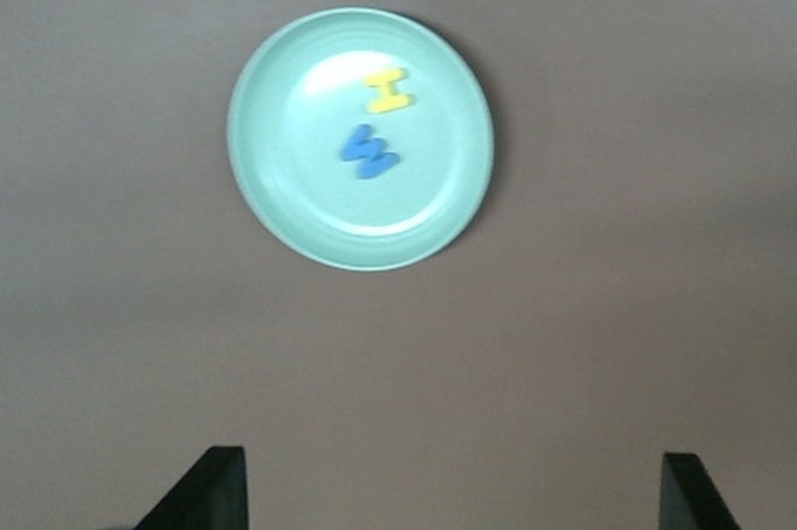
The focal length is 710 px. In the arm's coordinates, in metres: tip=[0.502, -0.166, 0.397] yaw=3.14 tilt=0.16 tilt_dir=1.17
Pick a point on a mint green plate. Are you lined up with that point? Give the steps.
Mint green plate: pixel (367, 187)
Spot straight below the gripper: (517, 183)
Offset right in the picture: about -0.118 m
Offset up in the picture: about -0.001 m
Picture right, in the arm's axes = (cos(yaw), sin(yaw)) = (cos(3.14), sin(3.14)) = (-1.000, 0.002)
Picture up, in the arm's axes = (-sin(yaw), cos(yaw)) = (-0.002, -1.000)
Move = offset right * picture right + offset up * picture up = -0.118 * (-1.000, 0.002) + (-0.001) * (-0.002, -1.000) = (0.118, 0.001) m
Target = tip + move = (0.502, -0.166) + (0.118, 0.001) = (0.620, -0.165) m
Length of the move = sqrt(0.118^2 + 0.001^2) = 0.118 m
Lined up (within 0.02 m)? 0.118 >= 0.02, so no
